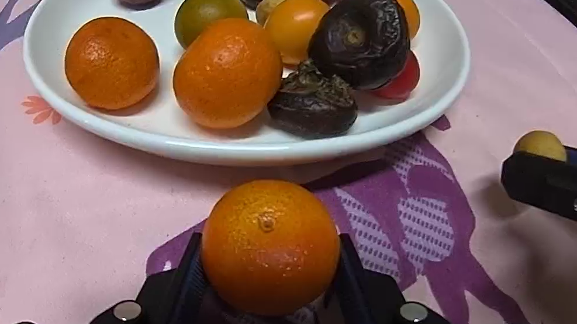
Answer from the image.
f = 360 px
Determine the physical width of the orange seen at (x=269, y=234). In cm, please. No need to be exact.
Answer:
4 centimetres
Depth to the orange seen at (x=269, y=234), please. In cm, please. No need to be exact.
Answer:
10 centimetres
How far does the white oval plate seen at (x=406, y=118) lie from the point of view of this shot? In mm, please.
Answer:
133 millimetres
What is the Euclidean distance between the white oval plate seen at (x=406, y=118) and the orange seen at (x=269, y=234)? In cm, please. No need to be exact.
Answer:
7 centimetres
